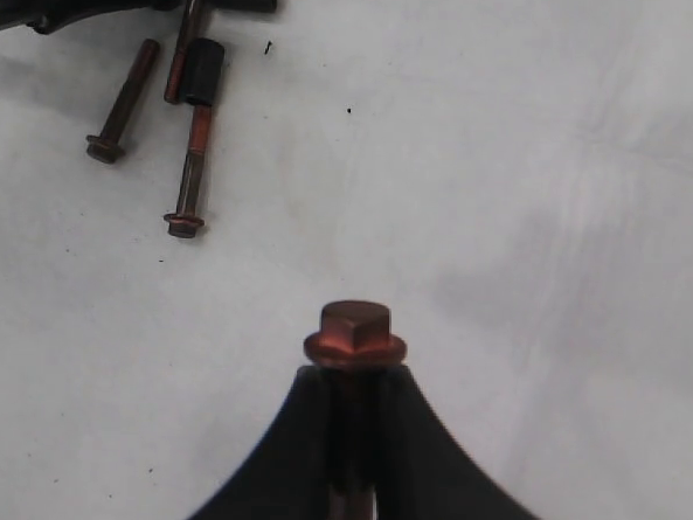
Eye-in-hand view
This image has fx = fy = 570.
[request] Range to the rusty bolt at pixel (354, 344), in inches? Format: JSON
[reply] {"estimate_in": 4.1}
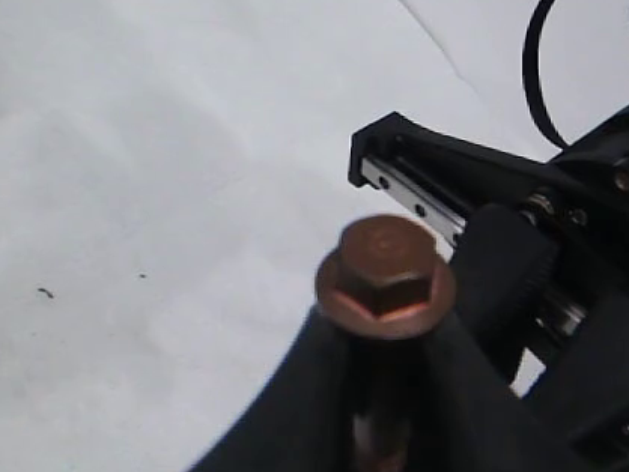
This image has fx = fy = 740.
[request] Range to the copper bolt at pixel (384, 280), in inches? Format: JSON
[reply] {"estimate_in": 4.0}
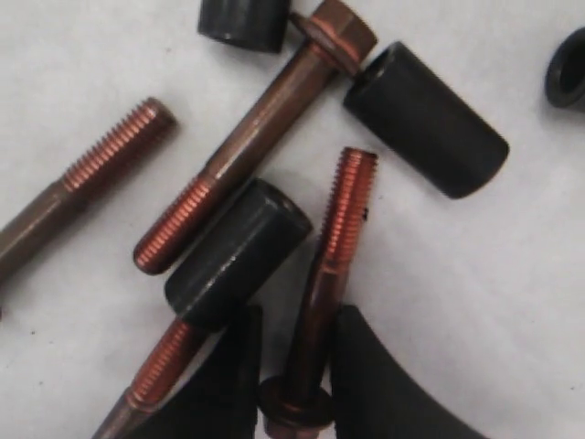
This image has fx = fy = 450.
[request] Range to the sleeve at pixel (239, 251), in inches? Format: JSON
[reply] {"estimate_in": 3.8}
